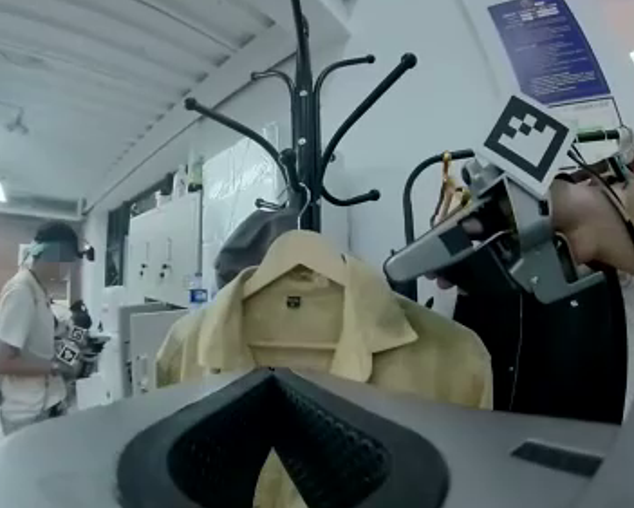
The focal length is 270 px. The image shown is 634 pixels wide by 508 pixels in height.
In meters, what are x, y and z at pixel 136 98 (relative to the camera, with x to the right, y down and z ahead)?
(-1.416, -1.265, 1.682)

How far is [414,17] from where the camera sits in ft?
3.05

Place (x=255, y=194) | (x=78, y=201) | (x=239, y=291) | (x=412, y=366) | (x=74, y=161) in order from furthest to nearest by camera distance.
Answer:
(x=78, y=201), (x=74, y=161), (x=255, y=194), (x=239, y=291), (x=412, y=366)

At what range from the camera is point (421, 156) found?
949 mm

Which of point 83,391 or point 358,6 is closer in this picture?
point 358,6

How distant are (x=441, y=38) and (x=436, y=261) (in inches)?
44.70

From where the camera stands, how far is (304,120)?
42.4cm

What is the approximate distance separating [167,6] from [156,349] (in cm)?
169.0

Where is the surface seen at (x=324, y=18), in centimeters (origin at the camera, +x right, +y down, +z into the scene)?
(7.7, -106.0, 100.4)

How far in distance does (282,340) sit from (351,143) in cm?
97.4

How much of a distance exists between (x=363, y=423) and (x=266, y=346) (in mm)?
311

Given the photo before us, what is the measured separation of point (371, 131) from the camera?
106.2cm

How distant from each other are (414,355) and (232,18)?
177.6 cm

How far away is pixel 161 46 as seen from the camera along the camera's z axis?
4.054 ft

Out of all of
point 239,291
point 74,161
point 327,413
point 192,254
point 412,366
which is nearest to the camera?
point 327,413

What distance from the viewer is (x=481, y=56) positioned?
31.49 inches

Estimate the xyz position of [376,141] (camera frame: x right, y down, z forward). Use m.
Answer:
(0.249, -0.444, 1.051)

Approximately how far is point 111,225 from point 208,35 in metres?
3.31

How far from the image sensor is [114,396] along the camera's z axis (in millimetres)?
1975

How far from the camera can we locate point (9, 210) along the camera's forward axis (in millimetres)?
2534

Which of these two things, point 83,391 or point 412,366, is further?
point 83,391

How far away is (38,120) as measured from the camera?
1.53m

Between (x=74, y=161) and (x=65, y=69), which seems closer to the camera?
(x=65, y=69)
